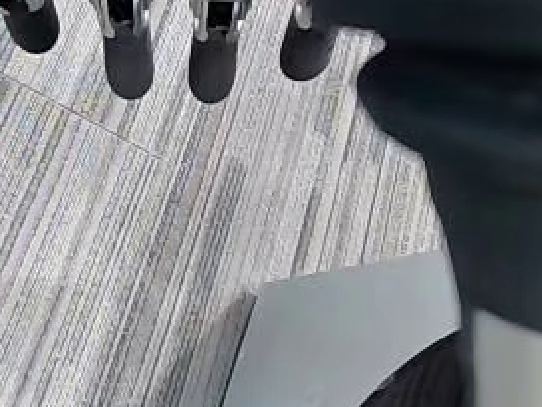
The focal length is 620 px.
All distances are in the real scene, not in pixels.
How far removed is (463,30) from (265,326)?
1.966 feet

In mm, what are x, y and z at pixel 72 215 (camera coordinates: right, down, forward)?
(-200, 12, 605)

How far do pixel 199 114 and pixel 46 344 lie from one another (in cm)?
30.5

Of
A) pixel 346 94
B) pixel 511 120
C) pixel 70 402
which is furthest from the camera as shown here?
pixel 346 94

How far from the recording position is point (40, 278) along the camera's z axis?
577 mm

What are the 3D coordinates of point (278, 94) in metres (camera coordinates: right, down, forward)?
(0.008, -0.136, 0.780)

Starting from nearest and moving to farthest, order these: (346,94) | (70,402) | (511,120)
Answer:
1. (511,120)
2. (70,402)
3. (346,94)

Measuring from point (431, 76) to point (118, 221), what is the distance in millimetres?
595

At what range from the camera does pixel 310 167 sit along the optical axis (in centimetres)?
78.6

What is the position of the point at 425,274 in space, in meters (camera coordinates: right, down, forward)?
(0.116, 0.055, 0.499)

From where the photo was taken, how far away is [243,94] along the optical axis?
748mm

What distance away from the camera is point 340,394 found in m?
0.495

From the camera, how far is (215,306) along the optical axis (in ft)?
2.219

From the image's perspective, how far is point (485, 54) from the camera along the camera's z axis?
0.058 metres

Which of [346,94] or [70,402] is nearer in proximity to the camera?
[70,402]

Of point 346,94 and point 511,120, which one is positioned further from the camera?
point 346,94

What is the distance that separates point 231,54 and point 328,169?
0.635 meters

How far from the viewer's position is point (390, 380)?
0.451m

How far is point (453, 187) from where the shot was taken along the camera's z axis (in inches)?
2.67

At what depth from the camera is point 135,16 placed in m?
0.157

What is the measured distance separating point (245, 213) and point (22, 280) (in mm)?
263

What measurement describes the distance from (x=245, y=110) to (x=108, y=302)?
11.19 inches
